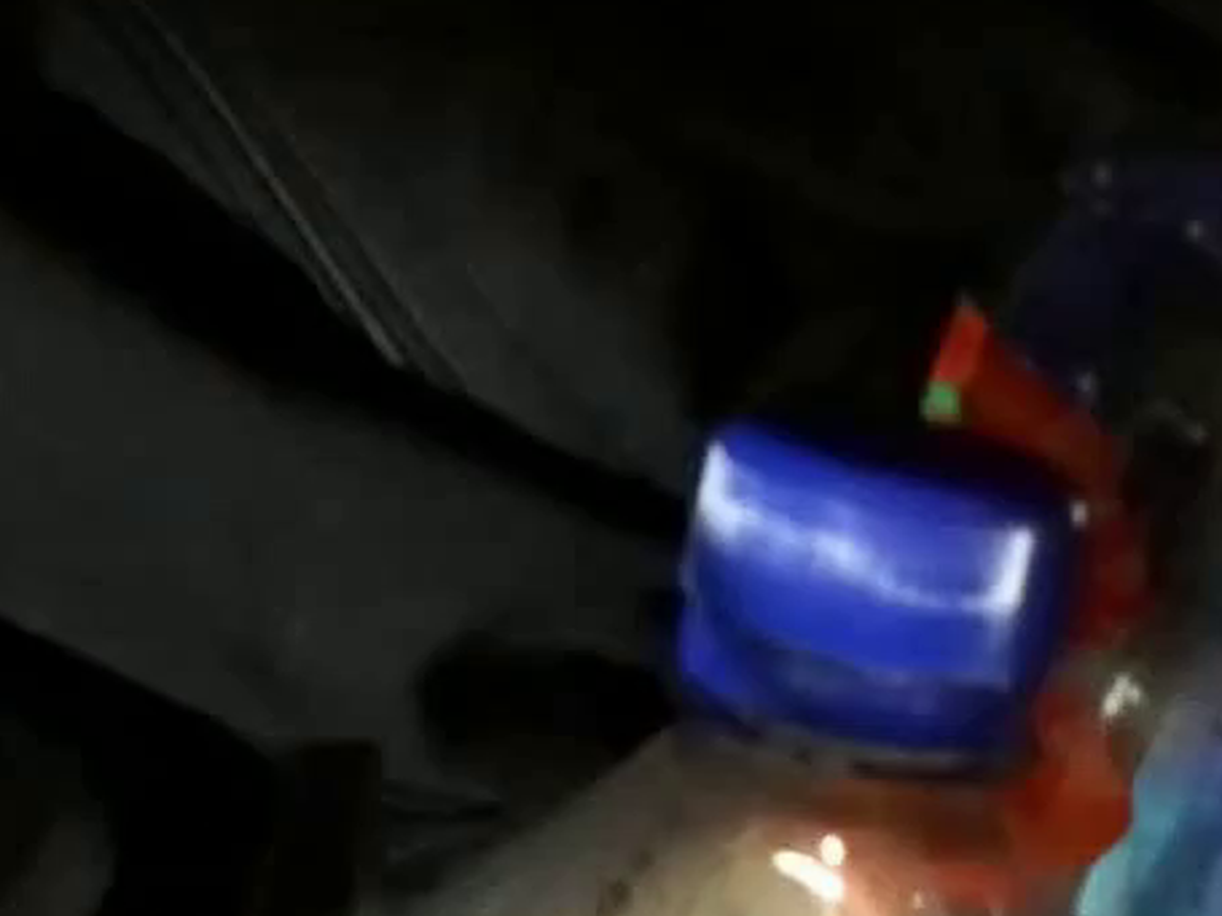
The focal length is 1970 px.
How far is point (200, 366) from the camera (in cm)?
17.4
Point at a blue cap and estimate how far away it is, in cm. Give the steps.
Pixel: (882, 552)
Edge pixels: (682, 576), (1065, 605)
Size in pixels = √((1065 - 682)² + (605 - 576)²) = 384 px
True size ≈ 3.1 cm
Depth = focal length × true size / size in pixels = 1970 × 3.1 / 384 = 15.9 cm
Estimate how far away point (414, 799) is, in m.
0.184
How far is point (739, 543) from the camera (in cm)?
15.9
